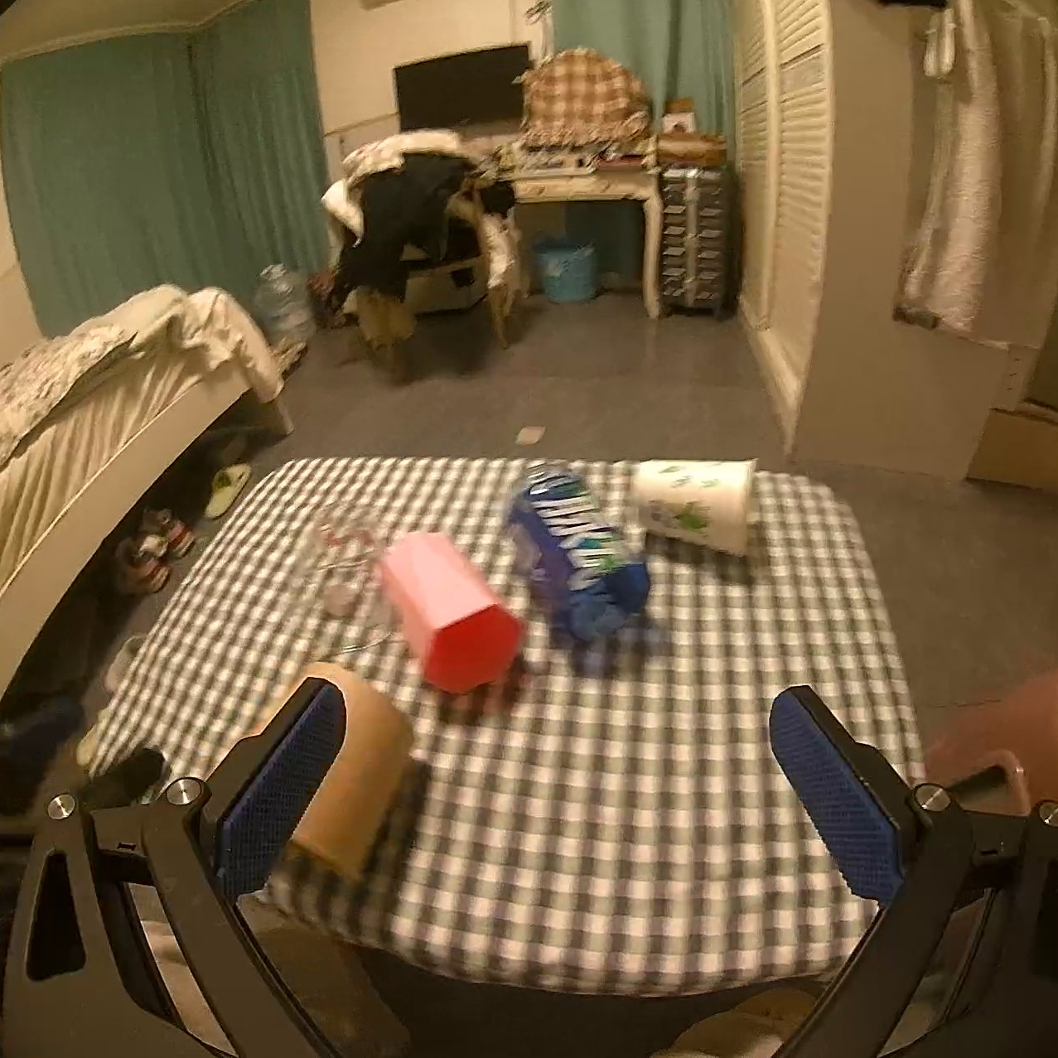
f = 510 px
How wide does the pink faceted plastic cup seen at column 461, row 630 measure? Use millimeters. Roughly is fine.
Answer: 58 millimetres.
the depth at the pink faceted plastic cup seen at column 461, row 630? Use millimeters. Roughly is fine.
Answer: 269 millimetres.
